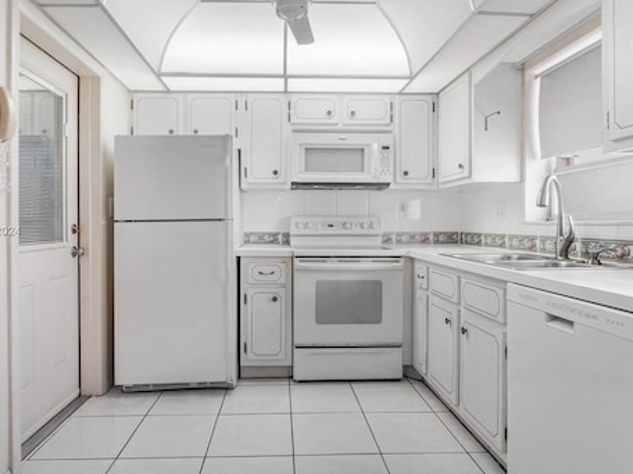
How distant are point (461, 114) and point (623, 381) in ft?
7.12

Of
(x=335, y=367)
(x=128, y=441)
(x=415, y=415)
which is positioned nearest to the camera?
(x=128, y=441)

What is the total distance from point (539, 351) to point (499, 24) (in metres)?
1.72

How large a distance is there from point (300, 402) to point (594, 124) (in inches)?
89.4

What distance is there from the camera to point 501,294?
1.84 m

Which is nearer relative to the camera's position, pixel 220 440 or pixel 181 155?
pixel 220 440

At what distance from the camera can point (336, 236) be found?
334cm

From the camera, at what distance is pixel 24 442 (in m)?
1.97

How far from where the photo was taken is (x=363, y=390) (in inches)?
108

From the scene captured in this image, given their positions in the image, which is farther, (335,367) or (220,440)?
(335,367)

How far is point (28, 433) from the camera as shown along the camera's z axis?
2.02m

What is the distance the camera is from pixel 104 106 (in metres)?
2.58

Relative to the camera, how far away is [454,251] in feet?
9.28

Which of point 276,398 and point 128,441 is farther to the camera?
point 276,398

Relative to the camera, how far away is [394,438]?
212 cm

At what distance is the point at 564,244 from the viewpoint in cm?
216

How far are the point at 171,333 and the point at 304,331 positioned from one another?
35.6 inches

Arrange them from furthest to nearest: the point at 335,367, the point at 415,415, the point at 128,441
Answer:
the point at 335,367
the point at 415,415
the point at 128,441

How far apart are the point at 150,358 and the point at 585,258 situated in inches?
102

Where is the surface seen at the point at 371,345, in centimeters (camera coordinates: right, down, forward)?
(37, 77, 287)

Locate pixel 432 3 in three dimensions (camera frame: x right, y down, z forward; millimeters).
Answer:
(661, -1356, 2355)

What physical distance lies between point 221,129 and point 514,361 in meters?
2.56

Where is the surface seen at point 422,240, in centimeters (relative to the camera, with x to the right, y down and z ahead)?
(92, 3, 359)
